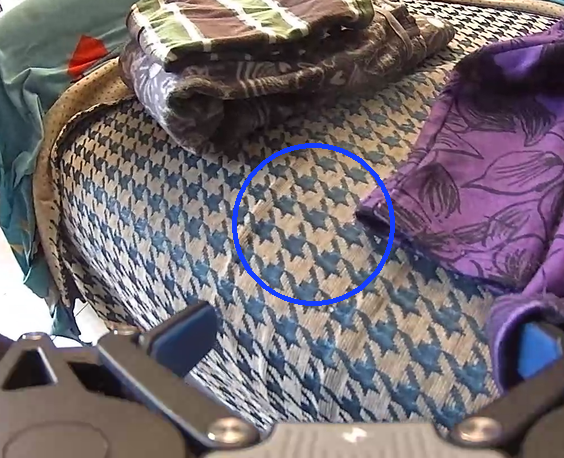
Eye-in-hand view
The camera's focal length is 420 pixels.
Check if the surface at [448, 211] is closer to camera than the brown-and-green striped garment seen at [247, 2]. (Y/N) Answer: Y
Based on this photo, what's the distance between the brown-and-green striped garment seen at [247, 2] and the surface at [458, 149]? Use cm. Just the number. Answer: 22.5
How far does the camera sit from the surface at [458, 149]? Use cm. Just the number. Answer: 25.5
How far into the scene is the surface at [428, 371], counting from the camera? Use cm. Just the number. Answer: 18.1
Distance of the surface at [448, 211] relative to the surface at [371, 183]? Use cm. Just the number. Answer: 5.6
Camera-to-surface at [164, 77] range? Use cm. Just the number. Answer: 27.5
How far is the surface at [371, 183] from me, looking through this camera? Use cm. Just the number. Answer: 26.3
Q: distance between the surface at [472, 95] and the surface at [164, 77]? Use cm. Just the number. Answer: 23.2
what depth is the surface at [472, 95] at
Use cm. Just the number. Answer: 29.6
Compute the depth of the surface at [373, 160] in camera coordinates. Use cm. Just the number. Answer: 27.9
